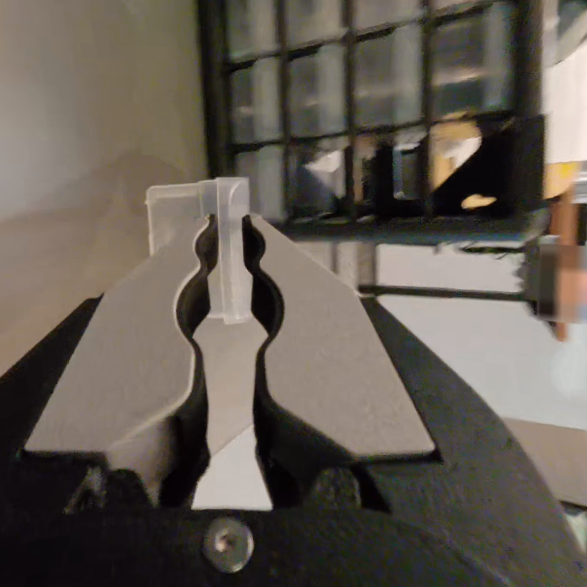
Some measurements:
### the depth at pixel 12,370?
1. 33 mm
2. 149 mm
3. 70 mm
3.

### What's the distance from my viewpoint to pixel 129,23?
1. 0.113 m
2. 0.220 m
2.

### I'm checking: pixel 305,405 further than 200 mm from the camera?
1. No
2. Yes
1.

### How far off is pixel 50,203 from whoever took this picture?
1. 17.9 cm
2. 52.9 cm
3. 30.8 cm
1.

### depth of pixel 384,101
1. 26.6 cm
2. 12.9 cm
1.

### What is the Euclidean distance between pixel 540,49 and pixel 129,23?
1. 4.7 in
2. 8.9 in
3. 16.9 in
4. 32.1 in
2.

